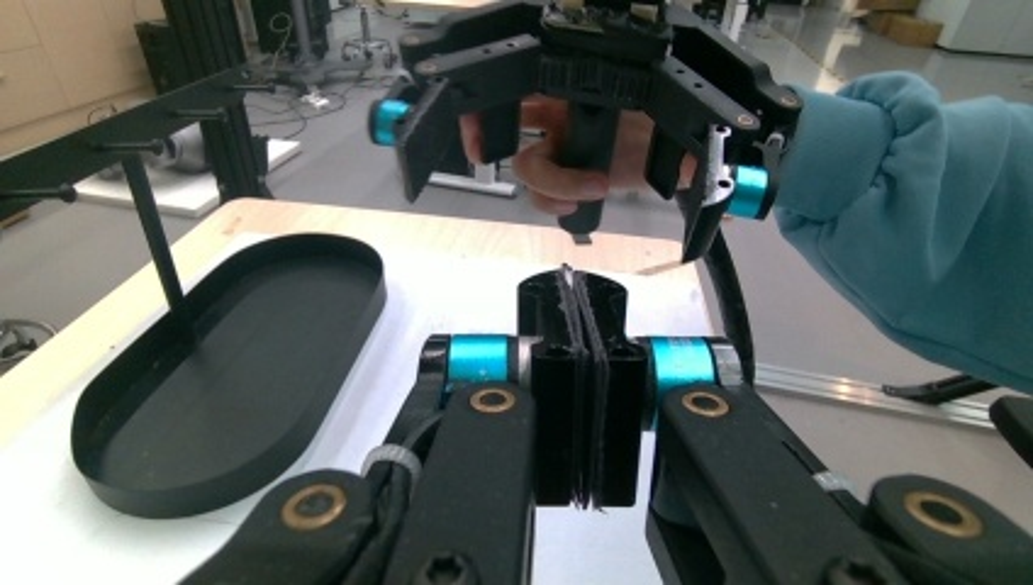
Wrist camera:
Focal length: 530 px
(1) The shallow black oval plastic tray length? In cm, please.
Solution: 28.4 cm
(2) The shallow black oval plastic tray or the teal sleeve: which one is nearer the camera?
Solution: the teal sleeve
